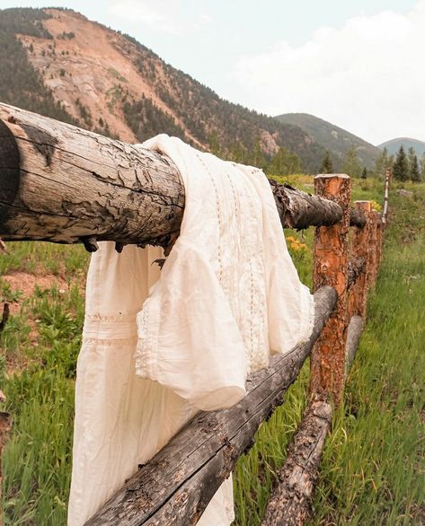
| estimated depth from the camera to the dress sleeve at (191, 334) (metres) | 1.1 |
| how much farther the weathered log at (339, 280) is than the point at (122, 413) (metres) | 1.6 |
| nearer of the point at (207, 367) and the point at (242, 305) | point at (207, 367) |
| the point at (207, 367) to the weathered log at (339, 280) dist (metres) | 2.0 |
